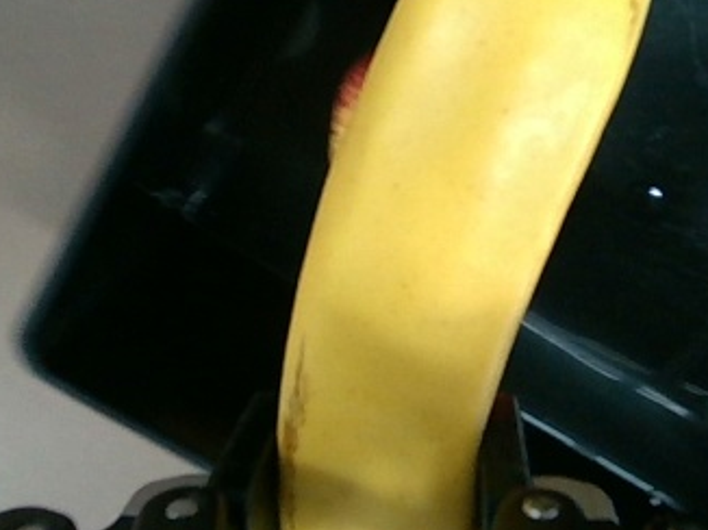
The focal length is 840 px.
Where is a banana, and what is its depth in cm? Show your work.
Position in the image: (459, 274)
Edges: (323, 195), (545, 261)
Size in pixels = √((545 - 323)² + (261 - 195)²) = 232 px
Real size ≈ 3.5 cm
Depth = focal length × real size / size in pixels = 840 × 3.5 / 232 = 12.7 cm
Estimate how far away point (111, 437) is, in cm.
38.0
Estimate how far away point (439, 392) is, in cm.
12.6
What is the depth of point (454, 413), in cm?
12.8
